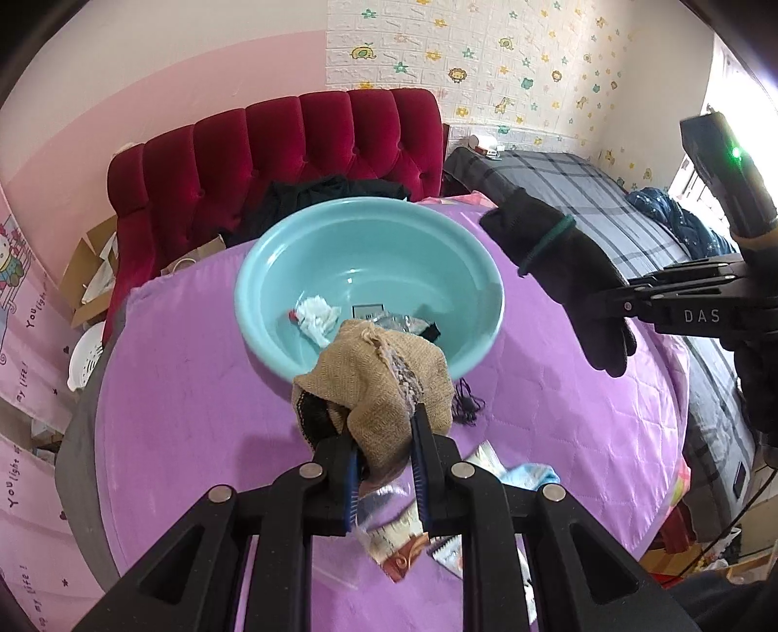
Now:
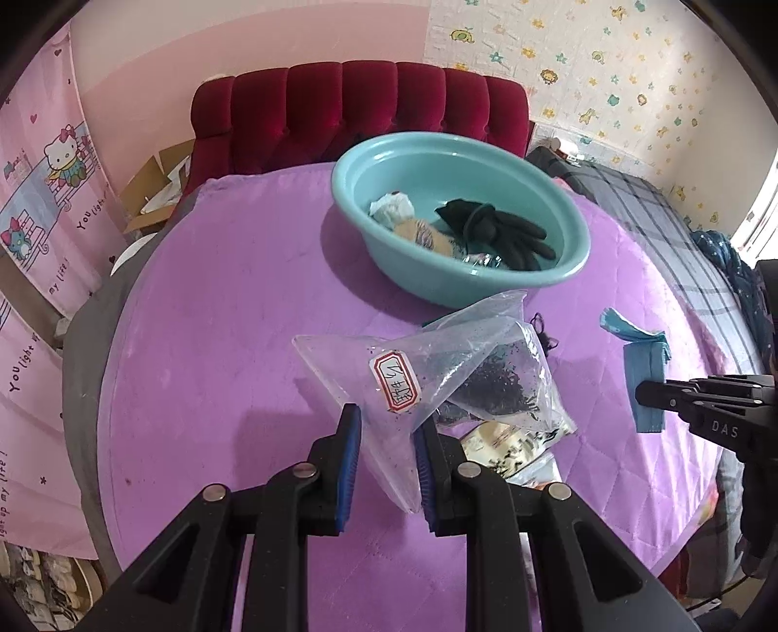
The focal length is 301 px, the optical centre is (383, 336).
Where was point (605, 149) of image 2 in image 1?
[525, 134]
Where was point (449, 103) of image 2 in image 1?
[357, 129]
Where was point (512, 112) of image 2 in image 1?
[424, 121]
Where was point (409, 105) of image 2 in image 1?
[318, 139]
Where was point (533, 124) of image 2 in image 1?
[447, 127]
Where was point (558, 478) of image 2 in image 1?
hidden
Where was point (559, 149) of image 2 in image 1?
[478, 145]
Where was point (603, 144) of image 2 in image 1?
[522, 130]
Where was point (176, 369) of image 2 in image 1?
[158, 496]
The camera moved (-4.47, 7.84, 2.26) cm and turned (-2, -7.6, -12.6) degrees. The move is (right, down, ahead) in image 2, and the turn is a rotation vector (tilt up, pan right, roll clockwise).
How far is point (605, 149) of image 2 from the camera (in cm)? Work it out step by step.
Same point in image 1: (525, 134)
Lens distortion: too large to triangulate
Estimated depth: about 101.9 cm
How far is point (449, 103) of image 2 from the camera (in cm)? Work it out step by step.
Same point in image 1: (357, 129)
Lens distortion: too large to triangulate
Estimated depth: about 78.8 cm
